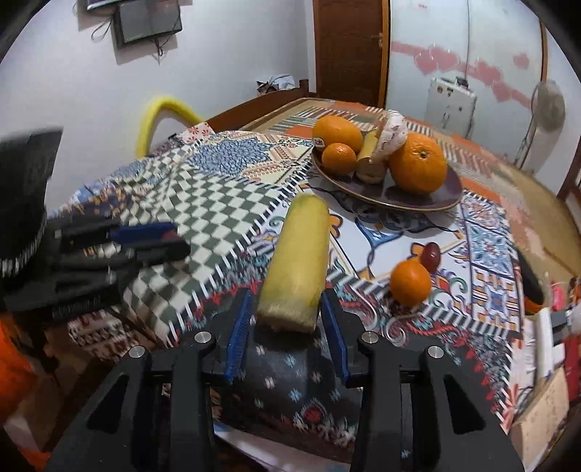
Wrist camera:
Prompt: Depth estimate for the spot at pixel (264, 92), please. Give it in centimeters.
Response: about 160.3 cm

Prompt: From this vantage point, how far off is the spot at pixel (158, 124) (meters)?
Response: about 1.043 m

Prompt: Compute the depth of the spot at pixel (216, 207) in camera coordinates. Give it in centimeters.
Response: about 23.2 cm

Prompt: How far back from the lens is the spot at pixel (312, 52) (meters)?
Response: about 1.987 m

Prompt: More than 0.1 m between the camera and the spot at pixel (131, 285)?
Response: yep

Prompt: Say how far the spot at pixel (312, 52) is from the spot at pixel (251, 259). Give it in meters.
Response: about 2.947 m

